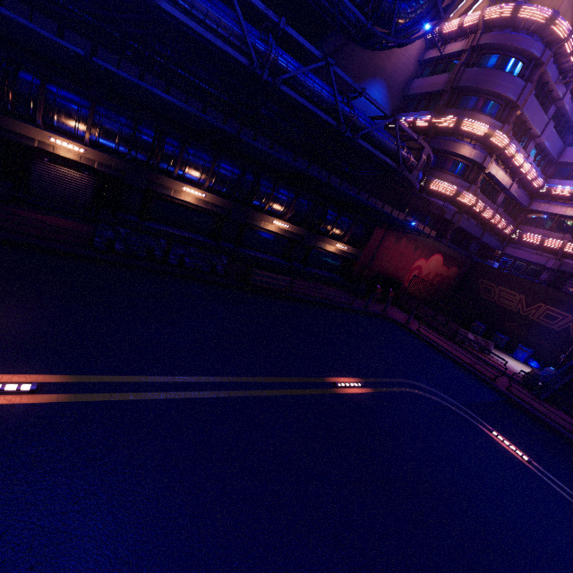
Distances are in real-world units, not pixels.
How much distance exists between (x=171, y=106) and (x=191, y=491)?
1099 cm

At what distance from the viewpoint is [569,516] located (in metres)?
7.11

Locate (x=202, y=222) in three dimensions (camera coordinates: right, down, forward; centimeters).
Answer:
(-456, -349, 1561)

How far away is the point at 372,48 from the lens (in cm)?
1886

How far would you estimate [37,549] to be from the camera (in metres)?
3.04

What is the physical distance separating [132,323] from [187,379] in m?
2.38

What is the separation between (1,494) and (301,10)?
4631 centimetres

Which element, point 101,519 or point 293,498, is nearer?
point 101,519

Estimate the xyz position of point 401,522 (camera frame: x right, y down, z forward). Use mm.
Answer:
(2036, 4175, 5070)

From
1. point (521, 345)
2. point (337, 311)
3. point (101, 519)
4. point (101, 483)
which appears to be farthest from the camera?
point (521, 345)

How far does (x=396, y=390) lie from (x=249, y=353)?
17.3 feet

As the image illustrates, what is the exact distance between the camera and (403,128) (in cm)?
1638

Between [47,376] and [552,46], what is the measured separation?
34506mm

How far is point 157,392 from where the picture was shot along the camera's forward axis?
18.5 feet

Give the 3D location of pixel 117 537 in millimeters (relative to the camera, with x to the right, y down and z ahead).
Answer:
(-1990, 2962, 3379)

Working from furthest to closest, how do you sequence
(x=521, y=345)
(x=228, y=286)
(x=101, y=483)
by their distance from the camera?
(x=521, y=345) → (x=228, y=286) → (x=101, y=483)

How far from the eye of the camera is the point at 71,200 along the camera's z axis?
12.6 metres

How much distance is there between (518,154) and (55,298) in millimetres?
31704

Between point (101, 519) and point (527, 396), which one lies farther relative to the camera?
point (527, 396)

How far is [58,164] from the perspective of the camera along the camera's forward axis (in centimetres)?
1184

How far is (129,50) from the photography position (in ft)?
38.1

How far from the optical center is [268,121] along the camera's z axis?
1521cm

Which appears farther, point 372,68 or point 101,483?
point 372,68
